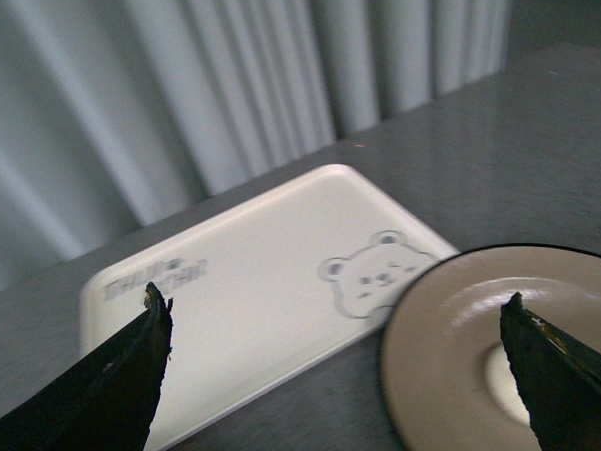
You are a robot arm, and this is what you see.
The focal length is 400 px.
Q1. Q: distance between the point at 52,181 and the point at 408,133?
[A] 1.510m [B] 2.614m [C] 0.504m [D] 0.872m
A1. [C] 0.504m

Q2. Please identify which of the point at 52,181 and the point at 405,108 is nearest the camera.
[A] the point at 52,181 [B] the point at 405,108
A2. [A] the point at 52,181

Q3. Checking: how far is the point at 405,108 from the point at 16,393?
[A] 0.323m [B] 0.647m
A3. [B] 0.647m

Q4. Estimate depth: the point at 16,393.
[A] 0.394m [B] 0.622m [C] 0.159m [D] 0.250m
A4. [A] 0.394m

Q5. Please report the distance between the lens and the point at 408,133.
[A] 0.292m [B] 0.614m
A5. [B] 0.614m

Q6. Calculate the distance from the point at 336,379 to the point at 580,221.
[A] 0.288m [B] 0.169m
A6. [A] 0.288m

